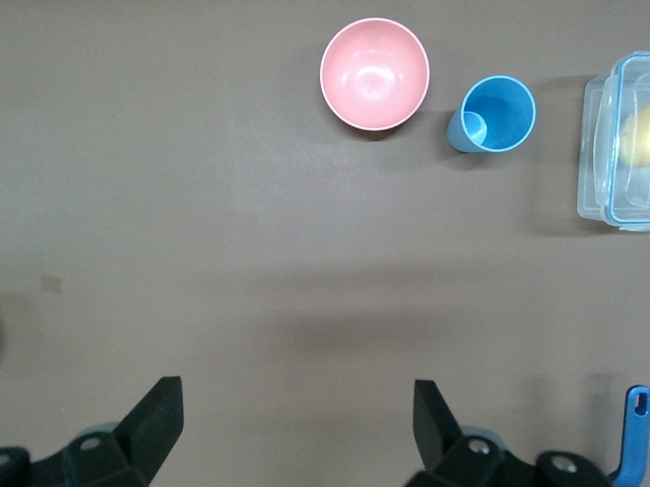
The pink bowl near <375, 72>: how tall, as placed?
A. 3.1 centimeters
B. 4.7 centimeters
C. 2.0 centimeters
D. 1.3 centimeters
B
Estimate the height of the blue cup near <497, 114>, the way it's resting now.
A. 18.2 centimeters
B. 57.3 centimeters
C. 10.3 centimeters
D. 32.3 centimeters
C
